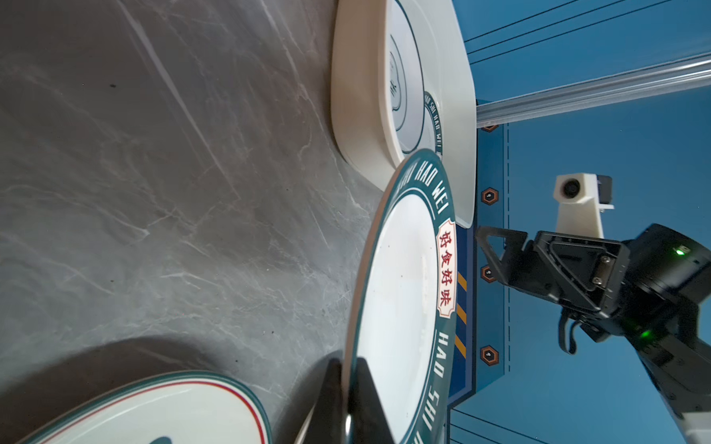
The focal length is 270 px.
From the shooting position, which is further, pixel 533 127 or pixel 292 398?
pixel 533 127

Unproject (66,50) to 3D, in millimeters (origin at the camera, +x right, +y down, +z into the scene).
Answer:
(-152, -85, 136)

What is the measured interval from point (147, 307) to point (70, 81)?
0.412 feet

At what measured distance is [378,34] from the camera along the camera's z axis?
25.2 centimetres

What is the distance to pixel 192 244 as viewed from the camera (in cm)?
18.9

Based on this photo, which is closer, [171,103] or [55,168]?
[55,168]

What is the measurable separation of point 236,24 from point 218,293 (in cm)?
20.6

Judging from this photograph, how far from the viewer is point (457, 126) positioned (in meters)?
0.640

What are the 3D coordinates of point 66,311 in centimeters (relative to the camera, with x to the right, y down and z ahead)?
(-15.1, 4.4, 13.5)

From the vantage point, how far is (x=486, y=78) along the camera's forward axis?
0.649 meters

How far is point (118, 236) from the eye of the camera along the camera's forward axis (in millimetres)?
154

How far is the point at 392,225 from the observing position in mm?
132

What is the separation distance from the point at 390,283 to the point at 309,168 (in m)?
0.189

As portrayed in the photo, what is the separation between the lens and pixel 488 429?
2.269 ft

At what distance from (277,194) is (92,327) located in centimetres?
15.3

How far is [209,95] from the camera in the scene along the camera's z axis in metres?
0.200

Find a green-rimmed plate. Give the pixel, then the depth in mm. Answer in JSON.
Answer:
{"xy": [405, 309], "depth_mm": 155}

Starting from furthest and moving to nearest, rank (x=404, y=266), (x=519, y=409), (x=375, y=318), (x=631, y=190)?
(x=519, y=409), (x=631, y=190), (x=404, y=266), (x=375, y=318)
